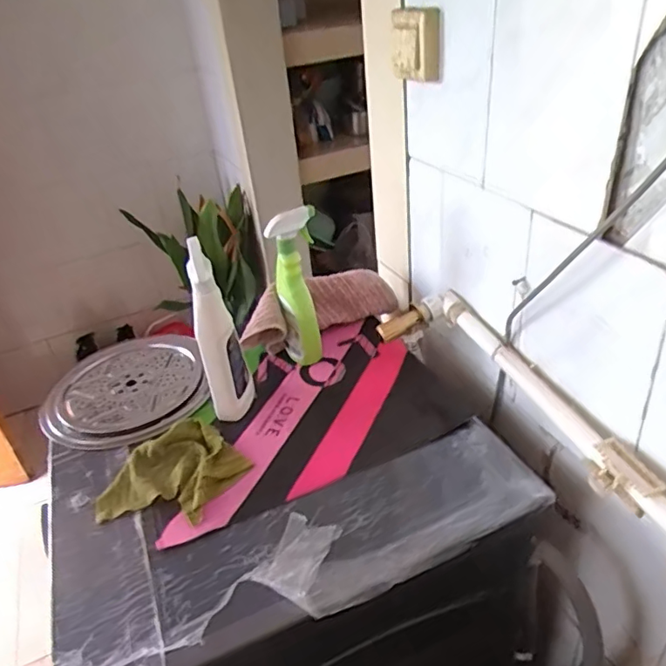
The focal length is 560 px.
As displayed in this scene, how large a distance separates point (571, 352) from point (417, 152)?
378 mm

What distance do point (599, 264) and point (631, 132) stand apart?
0.419 ft

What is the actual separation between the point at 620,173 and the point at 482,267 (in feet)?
0.881

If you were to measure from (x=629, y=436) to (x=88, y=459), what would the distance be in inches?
26.32

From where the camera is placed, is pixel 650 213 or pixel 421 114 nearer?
pixel 650 213

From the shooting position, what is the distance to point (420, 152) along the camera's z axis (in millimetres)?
833

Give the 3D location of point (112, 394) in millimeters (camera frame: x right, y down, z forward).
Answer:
(-335, 94, 849)

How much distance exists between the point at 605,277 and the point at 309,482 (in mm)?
409

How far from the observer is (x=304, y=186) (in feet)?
5.793

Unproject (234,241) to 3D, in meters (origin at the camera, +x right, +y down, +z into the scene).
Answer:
(-0.323, -0.300, 1.839)

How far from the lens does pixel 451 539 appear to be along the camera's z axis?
0.613 m

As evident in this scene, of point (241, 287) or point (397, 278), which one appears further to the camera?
point (241, 287)

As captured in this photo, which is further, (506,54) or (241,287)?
(241,287)

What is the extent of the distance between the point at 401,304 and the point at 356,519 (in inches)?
18.02

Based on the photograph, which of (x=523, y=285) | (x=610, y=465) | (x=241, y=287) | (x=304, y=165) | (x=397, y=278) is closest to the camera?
(x=610, y=465)

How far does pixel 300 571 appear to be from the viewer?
0.578 meters

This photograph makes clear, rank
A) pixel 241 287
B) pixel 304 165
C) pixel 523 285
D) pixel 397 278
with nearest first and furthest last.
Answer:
1. pixel 523 285
2. pixel 397 278
3. pixel 304 165
4. pixel 241 287

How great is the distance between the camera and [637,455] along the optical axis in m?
0.599

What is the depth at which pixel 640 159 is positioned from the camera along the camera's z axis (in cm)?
51.4

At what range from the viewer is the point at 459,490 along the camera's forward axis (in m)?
0.668

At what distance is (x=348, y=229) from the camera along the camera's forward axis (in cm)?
200.0

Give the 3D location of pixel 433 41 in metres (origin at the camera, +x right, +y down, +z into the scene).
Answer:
(0.124, -0.360, 0.688)

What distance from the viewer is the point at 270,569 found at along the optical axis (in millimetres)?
597
